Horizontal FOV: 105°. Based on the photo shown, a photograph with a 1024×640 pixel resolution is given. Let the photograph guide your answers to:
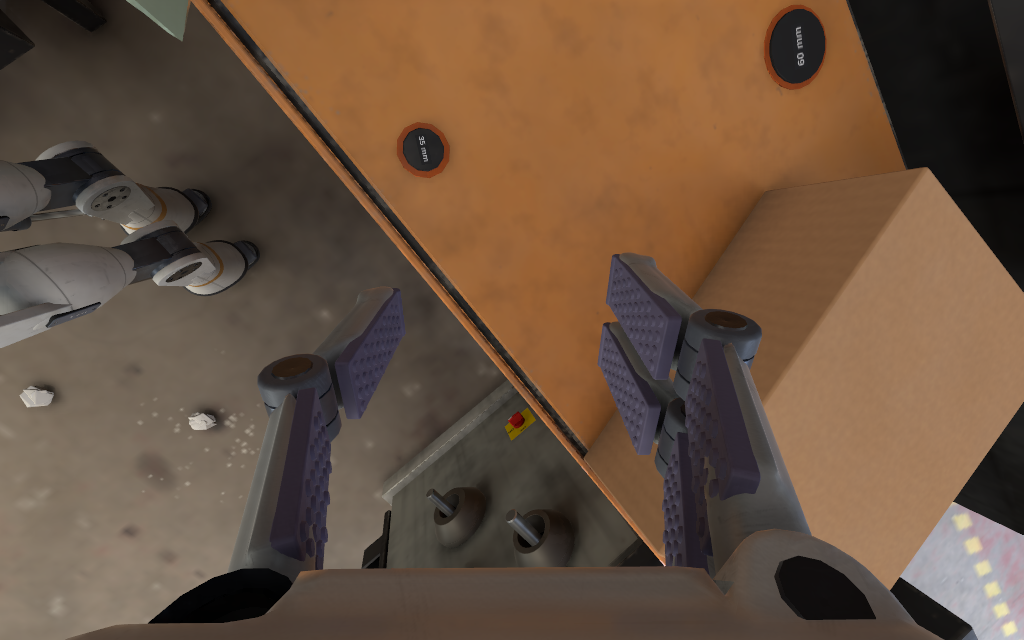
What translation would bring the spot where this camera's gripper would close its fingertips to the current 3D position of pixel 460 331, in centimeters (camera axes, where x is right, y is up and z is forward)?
(-16.7, -3.4, 118.1)

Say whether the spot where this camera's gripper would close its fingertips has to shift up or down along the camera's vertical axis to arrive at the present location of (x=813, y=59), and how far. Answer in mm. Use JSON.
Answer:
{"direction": "up", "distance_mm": 209}

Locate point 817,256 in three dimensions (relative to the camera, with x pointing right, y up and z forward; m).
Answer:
(0.194, 0.040, 0.252)

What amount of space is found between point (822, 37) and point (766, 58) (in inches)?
2.03

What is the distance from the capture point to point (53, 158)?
2.111ft

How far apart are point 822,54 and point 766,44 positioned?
2.04 inches

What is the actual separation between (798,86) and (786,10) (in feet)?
0.181

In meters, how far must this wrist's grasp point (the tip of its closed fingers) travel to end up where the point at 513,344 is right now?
0.173

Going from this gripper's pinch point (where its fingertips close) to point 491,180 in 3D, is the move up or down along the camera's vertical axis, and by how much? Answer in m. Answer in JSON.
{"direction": "up", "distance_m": 0.101}

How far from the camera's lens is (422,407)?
132.8 centimetres

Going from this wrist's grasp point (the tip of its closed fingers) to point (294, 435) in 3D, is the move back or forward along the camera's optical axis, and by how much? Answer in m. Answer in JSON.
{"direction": "back", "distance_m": 0.056}

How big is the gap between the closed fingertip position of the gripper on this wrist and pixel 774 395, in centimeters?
18.7

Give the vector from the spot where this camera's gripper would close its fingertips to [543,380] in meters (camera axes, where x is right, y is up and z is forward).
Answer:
(0.027, -0.044, 0.183)

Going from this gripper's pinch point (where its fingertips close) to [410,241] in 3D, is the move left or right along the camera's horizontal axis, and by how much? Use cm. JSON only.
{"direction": "left", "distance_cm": 6.7}

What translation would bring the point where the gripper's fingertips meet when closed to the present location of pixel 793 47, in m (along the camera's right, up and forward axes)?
(0.220, 0.215, 0.177)

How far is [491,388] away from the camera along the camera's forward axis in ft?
4.507

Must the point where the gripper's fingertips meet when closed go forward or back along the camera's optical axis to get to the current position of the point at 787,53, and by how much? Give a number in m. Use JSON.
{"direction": "forward", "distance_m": 0.177}

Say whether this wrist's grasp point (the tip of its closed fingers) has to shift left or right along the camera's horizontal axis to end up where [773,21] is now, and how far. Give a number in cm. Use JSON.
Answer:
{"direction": "right", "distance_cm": 20.2}

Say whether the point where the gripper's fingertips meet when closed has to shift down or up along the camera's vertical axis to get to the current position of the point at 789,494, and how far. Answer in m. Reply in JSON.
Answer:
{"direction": "down", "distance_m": 0.019}

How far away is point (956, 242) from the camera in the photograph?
0.240 m
